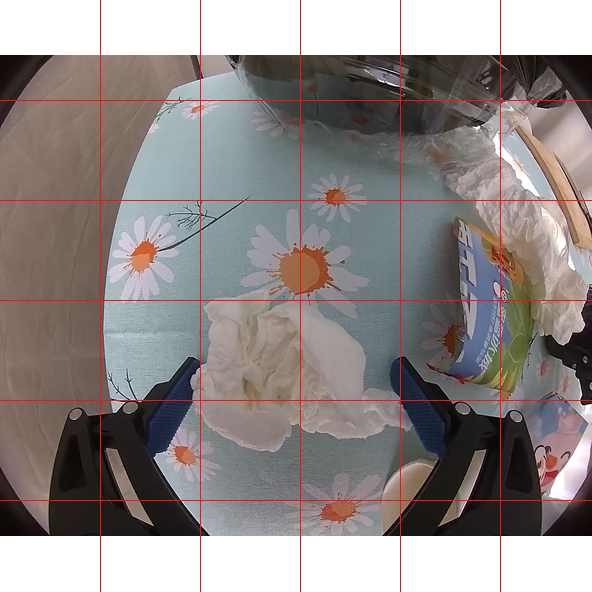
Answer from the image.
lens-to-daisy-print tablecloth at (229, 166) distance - 5.3 inches
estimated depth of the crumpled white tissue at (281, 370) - 3.6 inches
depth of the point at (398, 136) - 4.1 inches
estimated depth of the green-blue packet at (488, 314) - 2.9 inches
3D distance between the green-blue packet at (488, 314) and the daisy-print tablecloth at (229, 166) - 6.9 inches
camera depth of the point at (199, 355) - 4.4 inches
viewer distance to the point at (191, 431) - 4.1 inches
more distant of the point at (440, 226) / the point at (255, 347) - The point at (440, 226)
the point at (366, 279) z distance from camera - 4.7 inches
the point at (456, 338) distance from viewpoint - 4.4 inches
